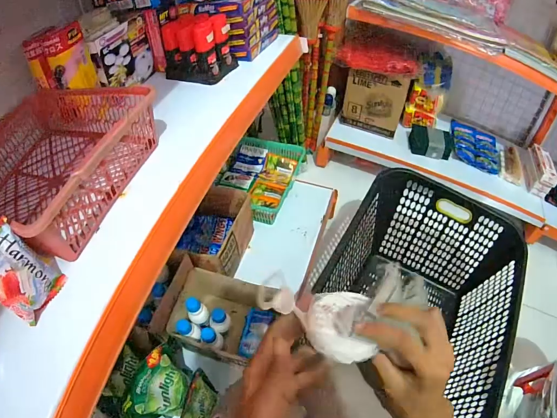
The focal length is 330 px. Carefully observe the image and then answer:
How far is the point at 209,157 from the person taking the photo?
39.3cm

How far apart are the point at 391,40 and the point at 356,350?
1160mm

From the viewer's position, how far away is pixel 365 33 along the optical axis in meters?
1.123

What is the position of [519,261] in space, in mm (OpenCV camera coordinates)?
(591, 114, 645)

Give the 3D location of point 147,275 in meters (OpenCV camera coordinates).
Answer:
(-0.133, 0.066, 0.312)

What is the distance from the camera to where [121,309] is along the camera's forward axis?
279mm

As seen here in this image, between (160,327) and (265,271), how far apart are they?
31.6cm

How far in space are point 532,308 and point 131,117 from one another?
131.5cm

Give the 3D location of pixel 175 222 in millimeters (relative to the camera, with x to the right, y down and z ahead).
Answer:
(-112, 14, 345)

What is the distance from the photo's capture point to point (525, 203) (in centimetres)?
100.2

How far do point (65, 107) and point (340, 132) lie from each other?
3.034 feet

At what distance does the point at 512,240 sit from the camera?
0.682 metres

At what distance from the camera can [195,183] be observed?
372mm

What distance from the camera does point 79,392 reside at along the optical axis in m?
0.223

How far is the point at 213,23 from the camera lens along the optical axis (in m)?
0.475

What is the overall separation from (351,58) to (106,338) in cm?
103.0

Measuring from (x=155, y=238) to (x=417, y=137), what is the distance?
3.478 ft

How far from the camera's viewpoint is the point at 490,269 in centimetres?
77.0
